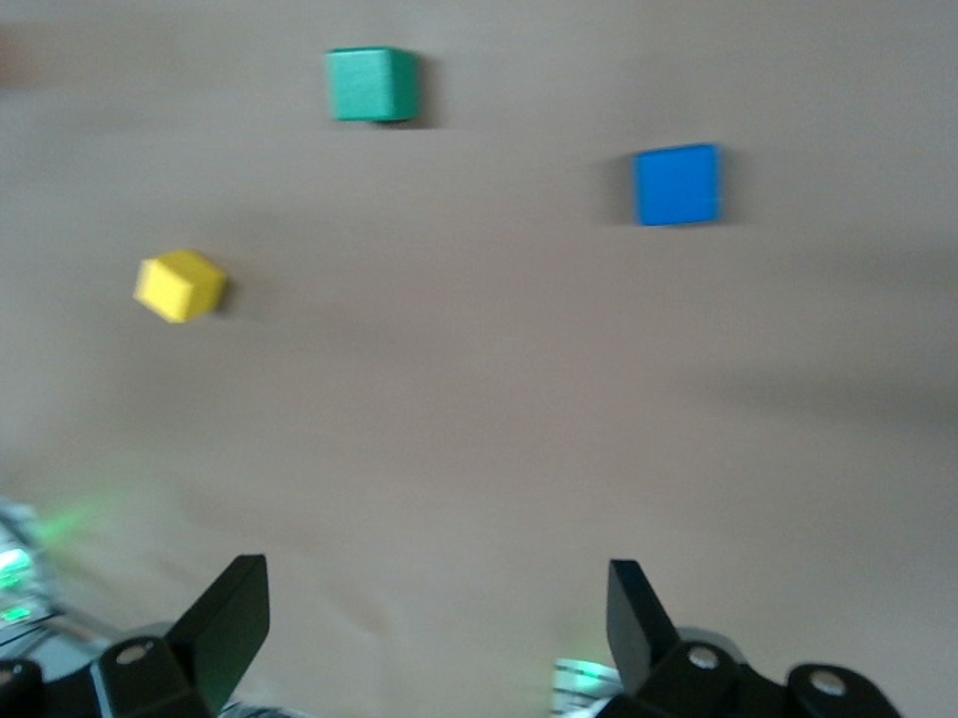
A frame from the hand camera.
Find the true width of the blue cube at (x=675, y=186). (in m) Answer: Maybe 0.055m.
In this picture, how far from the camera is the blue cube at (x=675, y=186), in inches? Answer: About 15.4in from the camera.
